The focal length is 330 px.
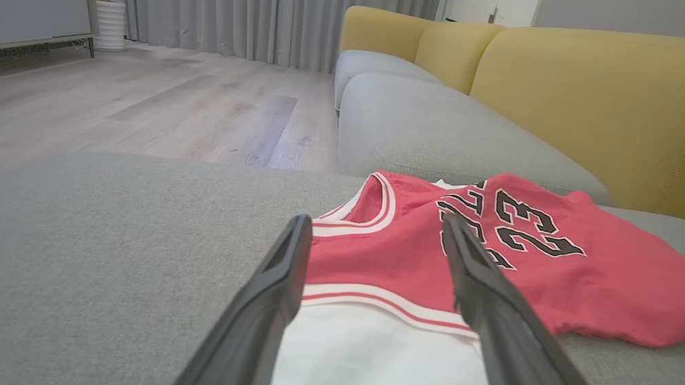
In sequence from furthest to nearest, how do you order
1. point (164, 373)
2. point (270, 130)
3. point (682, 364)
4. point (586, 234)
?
point (270, 130) > point (586, 234) > point (682, 364) > point (164, 373)

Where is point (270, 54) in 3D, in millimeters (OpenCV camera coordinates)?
(-724, -1413, 3504)

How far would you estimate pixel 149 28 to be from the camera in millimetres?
3362

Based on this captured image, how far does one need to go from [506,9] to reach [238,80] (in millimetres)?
1857

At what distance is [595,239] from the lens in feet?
1.045

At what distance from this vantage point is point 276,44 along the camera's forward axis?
3.460 meters

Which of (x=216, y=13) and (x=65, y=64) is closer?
(x=65, y=64)

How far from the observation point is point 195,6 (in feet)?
10.829

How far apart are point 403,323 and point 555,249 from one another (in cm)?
19.8

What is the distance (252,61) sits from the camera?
3.453m

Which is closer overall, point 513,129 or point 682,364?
point 682,364

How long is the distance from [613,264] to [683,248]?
0.196m

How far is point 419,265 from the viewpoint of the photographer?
0.245 meters

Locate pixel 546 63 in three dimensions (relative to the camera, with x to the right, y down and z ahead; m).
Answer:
(0.665, -0.422, 1.026)

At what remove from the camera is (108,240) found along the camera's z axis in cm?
25.7

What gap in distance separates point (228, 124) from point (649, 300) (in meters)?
1.663

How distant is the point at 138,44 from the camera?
10.611ft

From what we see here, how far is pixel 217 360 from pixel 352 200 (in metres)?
0.279

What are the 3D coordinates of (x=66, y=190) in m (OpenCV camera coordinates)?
(-0.249, -0.002, 0.318)

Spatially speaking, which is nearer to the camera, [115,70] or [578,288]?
[578,288]

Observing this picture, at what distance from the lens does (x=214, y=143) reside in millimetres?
1422

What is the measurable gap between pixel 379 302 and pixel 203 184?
9.14 inches

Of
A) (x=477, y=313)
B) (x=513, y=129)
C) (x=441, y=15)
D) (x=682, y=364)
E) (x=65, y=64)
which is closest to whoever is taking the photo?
(x=477, y=313)
